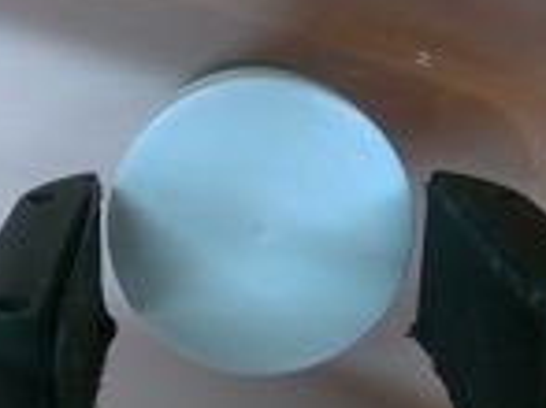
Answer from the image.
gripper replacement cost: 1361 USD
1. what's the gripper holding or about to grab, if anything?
Round pale lid-like object between the jaws
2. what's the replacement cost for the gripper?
1361 USD
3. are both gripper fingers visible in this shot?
Yes, one is on the left and one on the right.
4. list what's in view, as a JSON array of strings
["round pale blue-white object", "left black gripper finger", "right black gripper finger", "pale surface with brownish areas"]
5. In this image, which is closer: the surface at (410, 98) or the round white cap at (261, 216)? Tell me briefly.
The round white cap at (261, 216).
